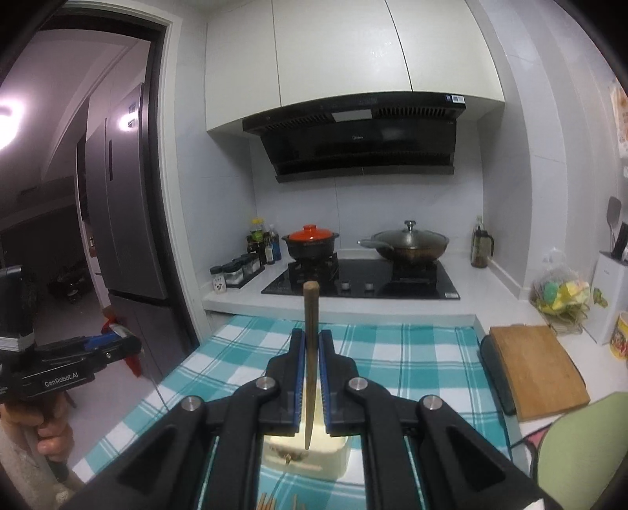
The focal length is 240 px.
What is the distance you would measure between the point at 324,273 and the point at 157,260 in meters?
0.728

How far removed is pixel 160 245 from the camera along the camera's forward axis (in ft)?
2.667

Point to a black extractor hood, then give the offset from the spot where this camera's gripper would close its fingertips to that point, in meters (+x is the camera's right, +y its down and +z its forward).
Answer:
[361,135], offset (0.220, -0.613, 0.767)

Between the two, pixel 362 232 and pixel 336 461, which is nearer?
pixel 336 461

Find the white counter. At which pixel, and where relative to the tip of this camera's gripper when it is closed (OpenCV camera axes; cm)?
(491, 283), offset (73.0, 1.0, 64.3)

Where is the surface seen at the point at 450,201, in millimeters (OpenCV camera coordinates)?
(698, -346, 1018)

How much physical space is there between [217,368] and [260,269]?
0.647 metres

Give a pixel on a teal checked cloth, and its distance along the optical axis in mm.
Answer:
[412, 353], 584 mm

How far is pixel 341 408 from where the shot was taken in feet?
0.222

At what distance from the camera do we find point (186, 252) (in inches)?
33.62

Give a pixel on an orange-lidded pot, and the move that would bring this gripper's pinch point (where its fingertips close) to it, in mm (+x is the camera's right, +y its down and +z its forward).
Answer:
[311, 243], offset (5, -147, 837)

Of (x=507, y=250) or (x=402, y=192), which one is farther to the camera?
(x=402, y=192)

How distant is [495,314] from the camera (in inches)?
22.87

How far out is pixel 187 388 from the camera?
52.5cm

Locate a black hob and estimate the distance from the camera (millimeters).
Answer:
(361, 285), 909 millimeters

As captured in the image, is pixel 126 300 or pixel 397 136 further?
pixel 126 300

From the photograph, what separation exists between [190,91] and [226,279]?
0.876 metres

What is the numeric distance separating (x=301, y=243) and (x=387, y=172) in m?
0.555

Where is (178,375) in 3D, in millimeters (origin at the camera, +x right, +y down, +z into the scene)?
(-377, 298, 572)

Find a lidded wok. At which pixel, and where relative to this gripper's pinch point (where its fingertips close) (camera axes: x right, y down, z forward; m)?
[408,245], offset (0.346, -0.126, 0.665)

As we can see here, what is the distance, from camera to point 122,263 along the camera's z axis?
3.359 ft

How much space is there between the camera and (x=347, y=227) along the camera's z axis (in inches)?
48.85

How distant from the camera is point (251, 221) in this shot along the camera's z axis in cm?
129.4
